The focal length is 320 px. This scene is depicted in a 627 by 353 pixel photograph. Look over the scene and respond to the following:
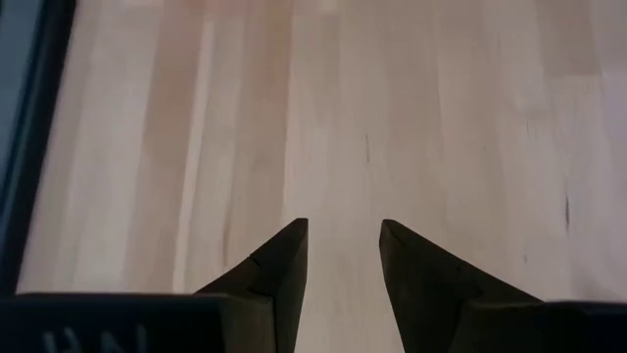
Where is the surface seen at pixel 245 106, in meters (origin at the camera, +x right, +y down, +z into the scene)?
(-0.069, -0.071, 0.308)

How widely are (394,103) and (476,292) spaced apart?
259mm

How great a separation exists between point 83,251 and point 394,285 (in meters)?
0.311

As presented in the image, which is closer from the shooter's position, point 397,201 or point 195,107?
point 397,201

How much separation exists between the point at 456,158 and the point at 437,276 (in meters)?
0.240

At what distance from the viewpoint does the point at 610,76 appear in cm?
28.8

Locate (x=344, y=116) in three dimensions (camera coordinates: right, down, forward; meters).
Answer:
(0.026, -0.059, 0.297)

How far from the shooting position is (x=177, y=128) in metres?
0.309

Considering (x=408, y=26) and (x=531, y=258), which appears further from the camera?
(x=408, y=26)

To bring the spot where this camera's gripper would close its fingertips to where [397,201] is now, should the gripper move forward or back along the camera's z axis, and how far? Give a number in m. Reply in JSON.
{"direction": "forward", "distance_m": 0.166}

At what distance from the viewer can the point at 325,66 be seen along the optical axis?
311 mm

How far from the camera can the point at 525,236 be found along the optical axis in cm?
26.0

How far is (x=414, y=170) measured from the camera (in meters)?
0.281

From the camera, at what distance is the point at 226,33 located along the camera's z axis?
327 millimetres

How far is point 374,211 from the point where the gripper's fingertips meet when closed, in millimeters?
171

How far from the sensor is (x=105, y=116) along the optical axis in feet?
1.049

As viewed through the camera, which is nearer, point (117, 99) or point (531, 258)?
point (531, 258)

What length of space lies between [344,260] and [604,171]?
0.235 meters

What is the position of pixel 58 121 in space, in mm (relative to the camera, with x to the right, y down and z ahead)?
(-267, -61, 324)

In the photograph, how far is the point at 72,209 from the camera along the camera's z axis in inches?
11.80

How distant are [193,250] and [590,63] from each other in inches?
15.84

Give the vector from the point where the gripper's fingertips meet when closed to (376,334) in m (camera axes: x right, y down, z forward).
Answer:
(0.038, 0.105, 0.143)

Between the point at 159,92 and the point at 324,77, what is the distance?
0.168m

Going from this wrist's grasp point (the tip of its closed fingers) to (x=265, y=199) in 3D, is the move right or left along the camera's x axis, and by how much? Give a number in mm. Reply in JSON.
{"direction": "left", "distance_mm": 56}

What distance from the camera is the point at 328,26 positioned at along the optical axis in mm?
321
